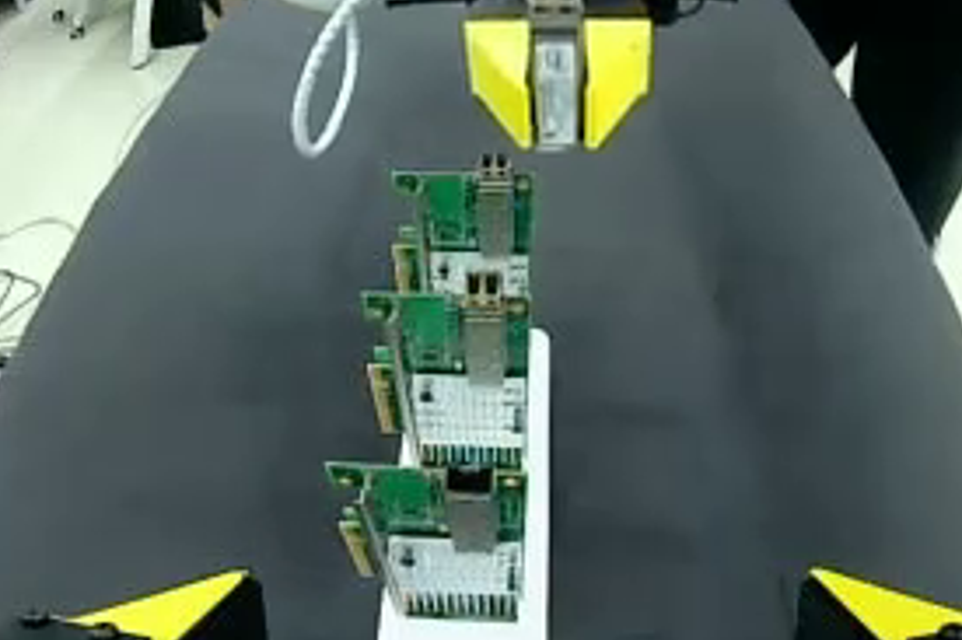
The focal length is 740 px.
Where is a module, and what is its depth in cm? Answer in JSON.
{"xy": [439, 533], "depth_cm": 24.7}
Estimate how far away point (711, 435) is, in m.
0.409
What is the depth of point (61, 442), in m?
0.385
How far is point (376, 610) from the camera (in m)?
0.334
